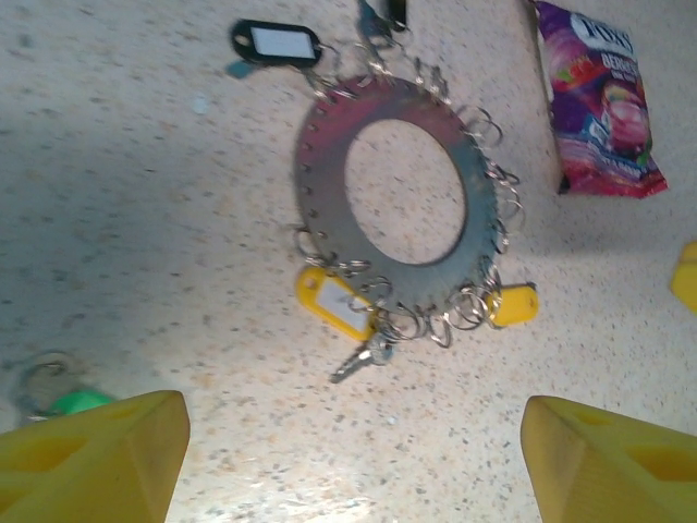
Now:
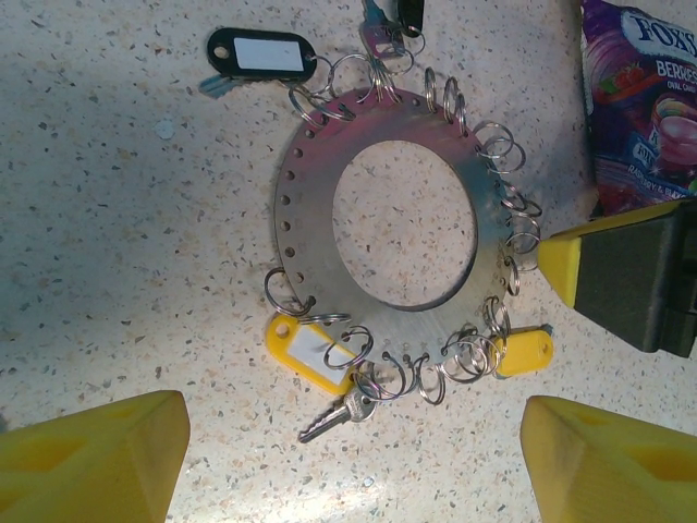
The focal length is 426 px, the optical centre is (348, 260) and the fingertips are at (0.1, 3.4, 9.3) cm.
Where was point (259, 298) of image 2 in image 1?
[288, 254]
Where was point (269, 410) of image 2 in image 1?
[303, 354]
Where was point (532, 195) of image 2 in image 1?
[509, 169]
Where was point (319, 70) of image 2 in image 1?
[324, 58]
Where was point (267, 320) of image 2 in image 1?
[296, 274]
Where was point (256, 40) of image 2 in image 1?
[271, 31]
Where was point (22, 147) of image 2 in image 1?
[80, 118]
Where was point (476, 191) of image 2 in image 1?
[463, 164]
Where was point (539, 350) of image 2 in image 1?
[527, 304]
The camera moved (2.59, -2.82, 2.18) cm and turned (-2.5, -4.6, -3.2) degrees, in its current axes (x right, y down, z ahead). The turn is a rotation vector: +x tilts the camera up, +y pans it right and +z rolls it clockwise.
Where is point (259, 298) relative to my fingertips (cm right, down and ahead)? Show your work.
Same point in image 1: (288, 254)
Lens distortion: small
Without the rotation = (288, 254) rotated by (2.5, 4.6, 3.2) degrees = (323, 233)
Disparity in y = 233 - 298 = -65 px
Pixels from centre = 233 - 260 = -27 px
Depth = (focal length · move down - pixels from centre · move ahead) / disparity = (426 · (-2.82) - (-27) · 2.18) / (-65) = (-1201.32 - (-58.86)) / (-65) = -1142.46 / (-65) = 17.6 cm
Right of the camera = (x - centre x) · depth / focal length = (259 - 348) · 17.6 / 426 = -3.7 cm
Down from the camera = (y - centre y) · depth / focal length = (298 - 260) · 17.6 / 426 = 1.6 cm
Offset = (right, down, depth) - fingertips = (-3.7, 1.6, 17.6) - (0.1, 3.4, 9.3) = (-3.8, -1.8, 8.3) cm
Between the fingers? no
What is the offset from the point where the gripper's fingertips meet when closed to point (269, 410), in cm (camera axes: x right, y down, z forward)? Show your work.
Same point in image 1: (303, 354)
Lens distortion: small
Without the rotation = (303, 354) rotated by (2.5, 4.6, 3.2) degrees = (333, 333)
Disparity in y = 333 - 410 = -77 px
Pixels from centre = 333 - 260 = 73 px
Depth = (focal length · move down - pixels from centre · move ahead) / disparity = (426 · (-2.82) - 73 · 2.18) / (-77) = (-1201.32 - 159.14) / (-77) = -1360.46 / (-77) = 17.7 cm
Right of the camera = (x - centre x) · depth / focal length = (269 - 348) · 17.7 / 426 = -3.3 cm
Down from the camera = (y - centre y) · depth / focal length = (410 - 260) · 17.7 / 426 = 6.2 cm
Offset = (right, down, depth) - fingertips = (-3.3, 6.2, 17.7) - (0.1, 3.4, 9.3) = (-3.4, 2.8, 8.4) cm
Between the fingers? no
